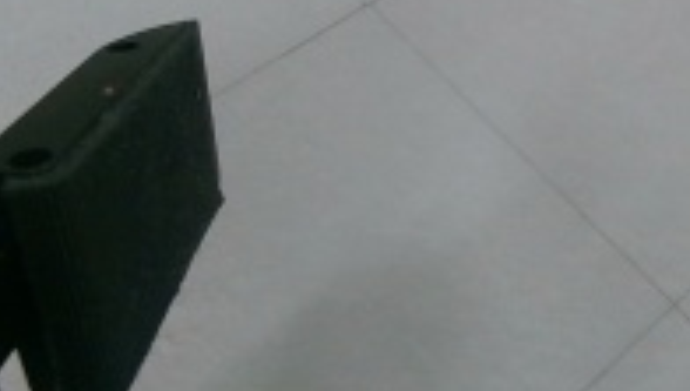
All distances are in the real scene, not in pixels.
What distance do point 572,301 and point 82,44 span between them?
116 mm

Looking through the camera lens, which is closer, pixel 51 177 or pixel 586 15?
pixel 51 177

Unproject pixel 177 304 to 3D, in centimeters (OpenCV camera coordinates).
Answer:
(-2.9, 1.9, 14.4)

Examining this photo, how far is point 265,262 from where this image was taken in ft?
0.481

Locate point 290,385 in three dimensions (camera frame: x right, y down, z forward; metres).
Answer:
(-0.009, 0.033, 0.136)

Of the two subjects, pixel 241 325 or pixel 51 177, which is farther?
pixel 241 325

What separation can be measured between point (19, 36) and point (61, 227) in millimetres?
113

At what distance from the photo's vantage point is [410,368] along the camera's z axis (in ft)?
0.447

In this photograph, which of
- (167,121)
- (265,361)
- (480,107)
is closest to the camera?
(167,121)

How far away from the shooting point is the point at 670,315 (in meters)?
0.138

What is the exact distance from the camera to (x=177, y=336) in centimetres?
14.1

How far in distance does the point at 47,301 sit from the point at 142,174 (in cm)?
1.8

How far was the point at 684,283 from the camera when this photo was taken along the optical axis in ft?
0.460

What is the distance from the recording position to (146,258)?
3.63 inches

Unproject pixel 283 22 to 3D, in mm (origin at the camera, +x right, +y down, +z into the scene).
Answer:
(-13, -39, 172)

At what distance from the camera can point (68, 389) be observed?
8.4 cm

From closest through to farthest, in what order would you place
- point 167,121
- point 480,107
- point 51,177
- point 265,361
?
point 51,177, point 167,121, point 265,361, point 480,107

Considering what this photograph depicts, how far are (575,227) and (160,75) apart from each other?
0.288 feet

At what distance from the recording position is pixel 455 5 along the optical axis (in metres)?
0.172

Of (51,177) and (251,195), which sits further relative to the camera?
(251,195)

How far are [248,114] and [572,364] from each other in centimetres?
8.1

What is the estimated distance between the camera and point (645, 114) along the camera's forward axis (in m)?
0.157

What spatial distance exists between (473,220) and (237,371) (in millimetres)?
51
